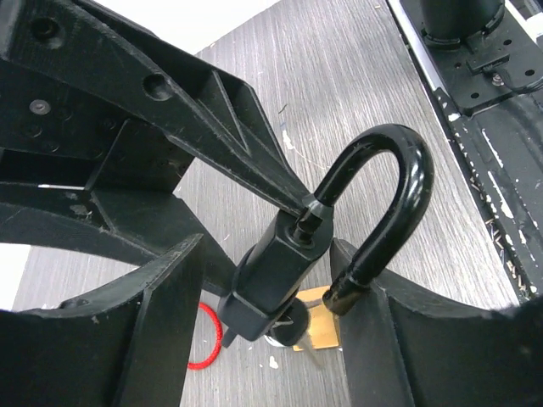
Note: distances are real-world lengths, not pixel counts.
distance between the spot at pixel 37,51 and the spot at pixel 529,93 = 329 mm
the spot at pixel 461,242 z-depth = 251 mm
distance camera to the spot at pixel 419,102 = 318 mm
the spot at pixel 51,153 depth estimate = 130 mm
